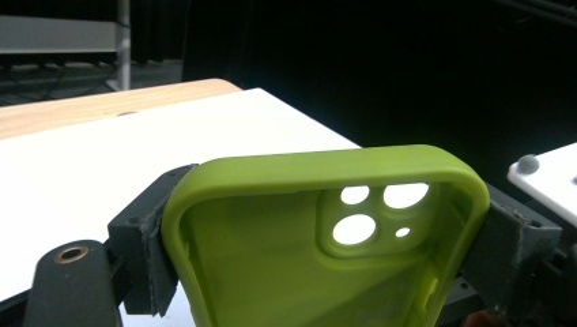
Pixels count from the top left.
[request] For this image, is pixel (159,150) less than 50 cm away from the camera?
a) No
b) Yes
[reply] b
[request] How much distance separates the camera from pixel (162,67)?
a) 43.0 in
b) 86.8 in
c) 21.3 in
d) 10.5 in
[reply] b
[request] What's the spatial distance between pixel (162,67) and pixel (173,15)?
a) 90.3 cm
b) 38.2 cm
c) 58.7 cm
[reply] b
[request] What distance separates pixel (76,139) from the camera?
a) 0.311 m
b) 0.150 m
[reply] a
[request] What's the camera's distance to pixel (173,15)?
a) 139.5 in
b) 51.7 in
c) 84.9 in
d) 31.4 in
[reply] c
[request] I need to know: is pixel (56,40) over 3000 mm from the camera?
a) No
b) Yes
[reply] a
